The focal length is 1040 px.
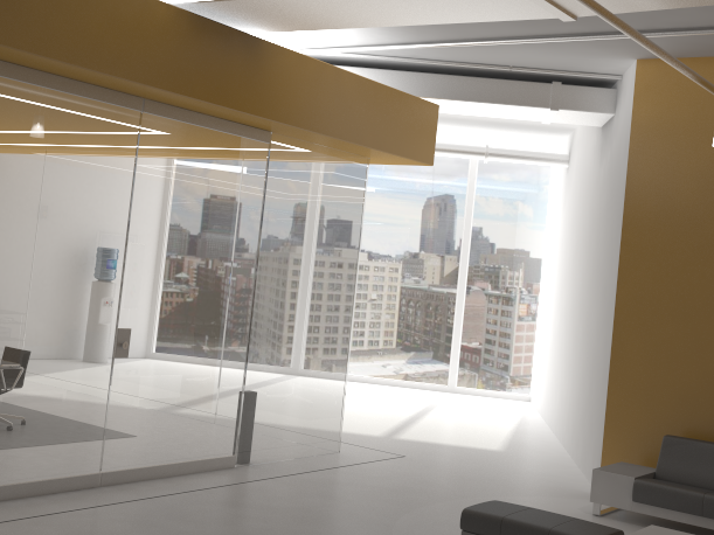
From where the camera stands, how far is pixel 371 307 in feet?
62.4

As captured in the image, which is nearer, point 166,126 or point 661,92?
point 166,126

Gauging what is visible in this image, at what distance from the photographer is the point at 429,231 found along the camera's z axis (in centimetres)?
1894

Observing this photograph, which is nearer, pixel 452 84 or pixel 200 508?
pixel 200 508

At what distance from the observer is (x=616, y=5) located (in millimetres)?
7114

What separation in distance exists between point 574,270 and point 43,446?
8.27 m

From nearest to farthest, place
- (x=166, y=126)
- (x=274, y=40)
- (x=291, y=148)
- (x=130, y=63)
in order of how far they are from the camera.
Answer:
(x=130, y=63)
(x=166, y=126)
(x=291, y=148)
(x=274, y=40)

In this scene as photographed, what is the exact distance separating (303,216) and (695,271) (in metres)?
3.95

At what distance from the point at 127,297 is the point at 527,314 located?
1120 centimetres

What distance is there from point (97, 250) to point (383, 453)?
4661mm

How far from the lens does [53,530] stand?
727cm

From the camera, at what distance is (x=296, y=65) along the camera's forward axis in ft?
31.4

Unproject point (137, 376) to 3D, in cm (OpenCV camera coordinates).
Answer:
(-189, 94, 897)

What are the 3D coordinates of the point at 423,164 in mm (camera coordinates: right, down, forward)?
(750, -1168, 11652)

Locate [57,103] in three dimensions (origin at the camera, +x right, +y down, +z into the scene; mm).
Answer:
(-2338, -1283, 8013)

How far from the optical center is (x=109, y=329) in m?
8.66

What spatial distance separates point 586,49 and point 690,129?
1.31 m

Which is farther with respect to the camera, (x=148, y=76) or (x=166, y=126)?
(x=166, y=126)

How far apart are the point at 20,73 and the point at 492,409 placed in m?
11.1

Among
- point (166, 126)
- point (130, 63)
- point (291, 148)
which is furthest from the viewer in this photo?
point (291, 148)

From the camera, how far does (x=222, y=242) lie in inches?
382

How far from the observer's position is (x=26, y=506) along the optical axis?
7.84 metres

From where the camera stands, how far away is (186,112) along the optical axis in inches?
360
